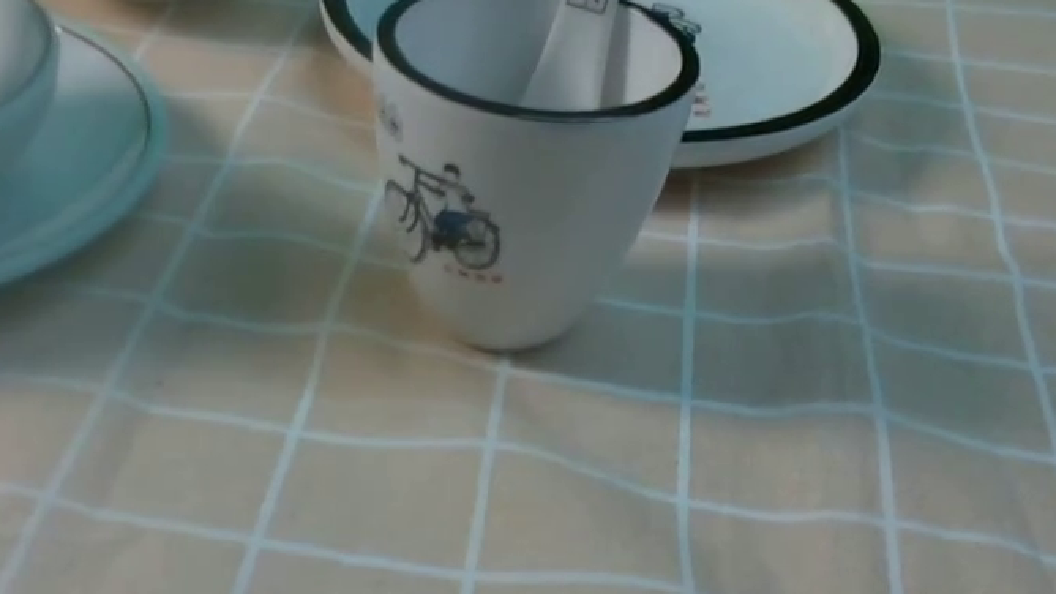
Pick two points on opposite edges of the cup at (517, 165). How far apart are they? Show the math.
True size ≈ 6.9 cm
Edge pixels: (375, 128), (655, 201)
Apparent size = √((655 - 375)² + (201 - 128)²) = 289 px
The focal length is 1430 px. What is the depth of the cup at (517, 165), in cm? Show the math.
Distance = focal length × true size / apparent size = 1430 × 6.9 / 289 = 34.1 cm
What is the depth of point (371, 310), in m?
0.387
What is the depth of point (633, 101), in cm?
35.6
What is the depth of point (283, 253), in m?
0.405
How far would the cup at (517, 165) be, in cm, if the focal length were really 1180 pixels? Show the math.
Distance = focal length × true size / apparent size = 1180 × 6.9 / 289 = 28.2 cm
